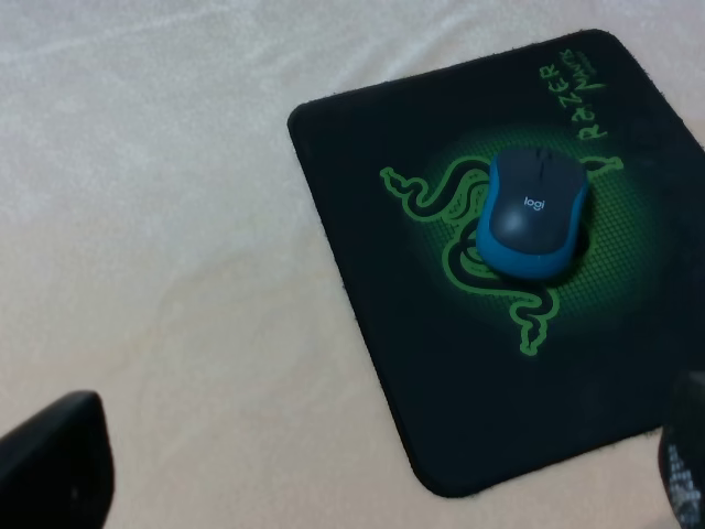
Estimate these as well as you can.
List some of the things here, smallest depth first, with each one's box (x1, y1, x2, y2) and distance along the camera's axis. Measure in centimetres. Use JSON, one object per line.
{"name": "black mouse pad", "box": [289, 31, 705, 497], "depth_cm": 35.7}
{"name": "blue computer mouse", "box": [476, 148, 588, 280], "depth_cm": 36.7}

